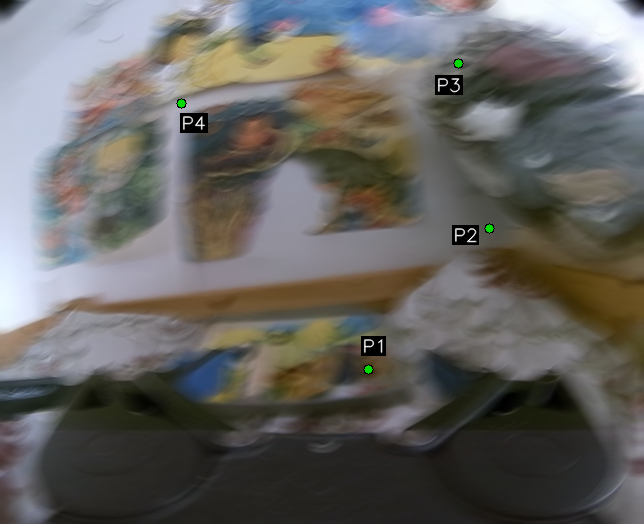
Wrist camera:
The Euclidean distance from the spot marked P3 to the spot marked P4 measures 0.624 metres.
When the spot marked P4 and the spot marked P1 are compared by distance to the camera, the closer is the spot marked P1.
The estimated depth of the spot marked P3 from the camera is 0.350 metres.
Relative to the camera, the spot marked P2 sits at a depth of 0.659 metres.
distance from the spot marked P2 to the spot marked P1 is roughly 0.485 metres
